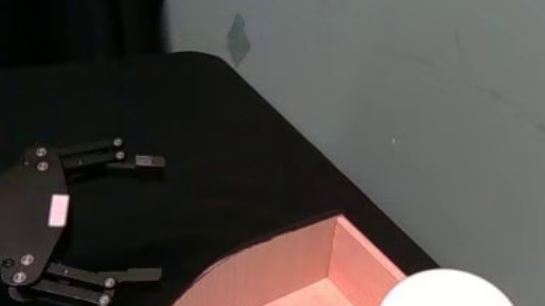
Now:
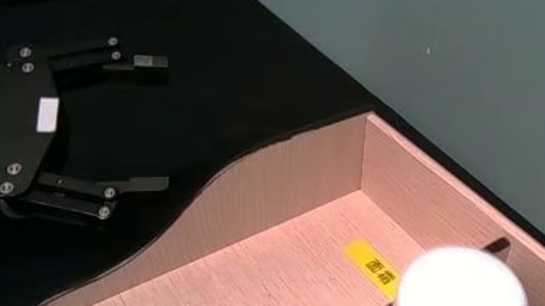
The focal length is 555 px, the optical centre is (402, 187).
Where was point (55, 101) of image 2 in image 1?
[66, 198]
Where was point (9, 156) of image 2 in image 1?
[22, 248]
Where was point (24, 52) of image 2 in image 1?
[40, 152]
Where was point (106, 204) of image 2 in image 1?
[105, 292]
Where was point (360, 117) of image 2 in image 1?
[331, 219]
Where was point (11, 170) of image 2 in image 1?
[24, 261]
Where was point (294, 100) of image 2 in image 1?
[269, 176]
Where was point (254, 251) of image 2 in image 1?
out of view
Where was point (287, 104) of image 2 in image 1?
[262, 180]
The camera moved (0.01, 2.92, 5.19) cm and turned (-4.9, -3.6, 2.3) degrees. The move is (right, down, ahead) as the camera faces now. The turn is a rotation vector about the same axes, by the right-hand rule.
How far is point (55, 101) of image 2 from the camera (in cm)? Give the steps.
Match in image 1: (66, 198)
Lens distortion: small
Without the rotation = (66, 198) rotated by (4.9, 3.6, -2.3) degrees = (111, 163)
Shift in y = 163 - 101 = 62 px
Pixels from centre = 163 - 187 = -24 px
Depth = (focal length · move down - pixels from centre · move ahead) / shift = (555 · 2.92 - (-24) · 5.19) / 62 = (1620.6 - (-124.56)) / 62 = 1745.16 / 62 = 28.1 cm
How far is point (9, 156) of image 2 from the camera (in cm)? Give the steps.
Match in image 1: (22, 248)
Lens distortion: too large to triangulate
Depth ≈ 25.5 cm
